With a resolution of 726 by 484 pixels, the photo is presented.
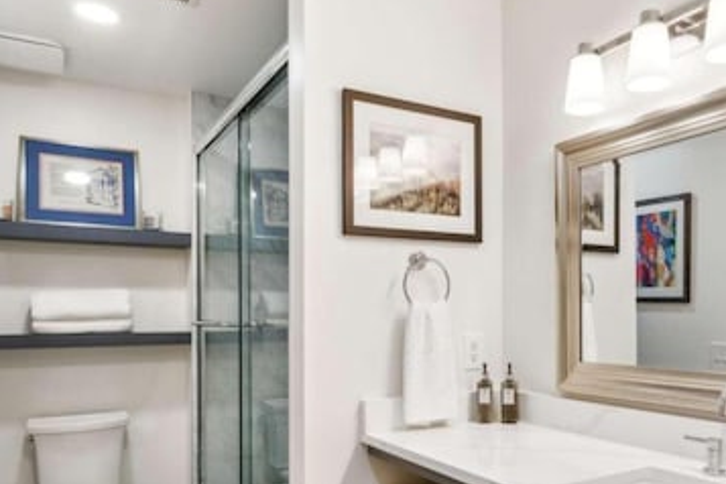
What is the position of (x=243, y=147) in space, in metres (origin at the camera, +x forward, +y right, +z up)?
(2.88, -0.50, 0.40)

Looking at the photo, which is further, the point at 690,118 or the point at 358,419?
the point at 358,419

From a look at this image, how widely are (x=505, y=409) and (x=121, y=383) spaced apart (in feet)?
7.01

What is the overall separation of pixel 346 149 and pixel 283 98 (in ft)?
2.01

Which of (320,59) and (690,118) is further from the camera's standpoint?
(320,59)

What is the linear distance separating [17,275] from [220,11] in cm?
163

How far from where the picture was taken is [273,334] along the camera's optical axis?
2.45m

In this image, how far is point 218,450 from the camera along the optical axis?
9.97 feet

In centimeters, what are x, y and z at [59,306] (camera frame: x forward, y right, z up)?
(306, -137, -32)

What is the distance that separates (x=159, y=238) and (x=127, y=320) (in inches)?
16.8

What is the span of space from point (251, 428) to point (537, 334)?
4.47 feet

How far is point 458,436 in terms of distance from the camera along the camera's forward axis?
1.80 meters

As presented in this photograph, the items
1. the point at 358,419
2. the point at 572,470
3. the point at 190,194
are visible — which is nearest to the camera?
the point at 572,470

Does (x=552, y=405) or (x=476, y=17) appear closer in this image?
(x=552, y=405)

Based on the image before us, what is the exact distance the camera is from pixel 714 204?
4.98ft

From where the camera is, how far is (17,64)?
3136mm

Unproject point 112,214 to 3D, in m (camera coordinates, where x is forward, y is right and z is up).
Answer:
(3.38, -1.24, 0.12)

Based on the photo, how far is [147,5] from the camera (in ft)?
8.35

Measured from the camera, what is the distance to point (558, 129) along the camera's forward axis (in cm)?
200

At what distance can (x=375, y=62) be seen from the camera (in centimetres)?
203

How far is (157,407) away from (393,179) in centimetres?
207

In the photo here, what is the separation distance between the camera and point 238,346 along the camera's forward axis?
2840 mm

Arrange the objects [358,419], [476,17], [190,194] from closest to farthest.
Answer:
[358,419] < [476,17] < [190,194]
